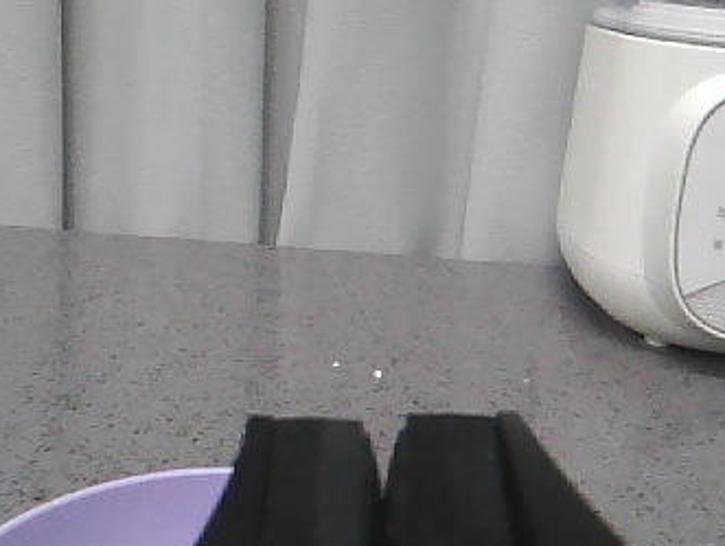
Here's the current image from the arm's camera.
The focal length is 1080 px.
Report the depth value at point (x=119, y=165). [cm] Answer in JSON. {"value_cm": 72.4}
Which of these two is further from the camera: point (x=524, y=75), point (x=147, y=397)? Answer in JSON. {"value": "point (x=524, y=75)"}
What depth would a depth sensor at the camera report for point (x=434, y=279)? [cm] Answer in JSON. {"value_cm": 67.5}
In terms of depth, which comes first from the camera: point (x=520, y=435) or point (x=362, y=277)? Answer in JSON. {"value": "point (x=520, y=435)"}
How far is point (x=445, y=281) from me, looking through this camera? [cm] Answer in JSON. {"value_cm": 67.1}
